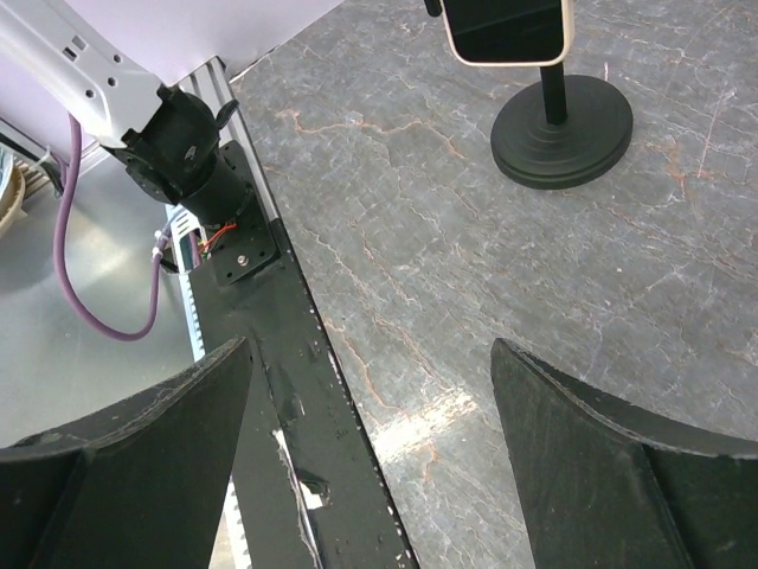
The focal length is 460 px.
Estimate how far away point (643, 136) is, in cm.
36.4
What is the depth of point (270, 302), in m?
0.434
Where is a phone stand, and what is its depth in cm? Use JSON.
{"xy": [559, 139], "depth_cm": 37.3}
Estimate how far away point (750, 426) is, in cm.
26.2
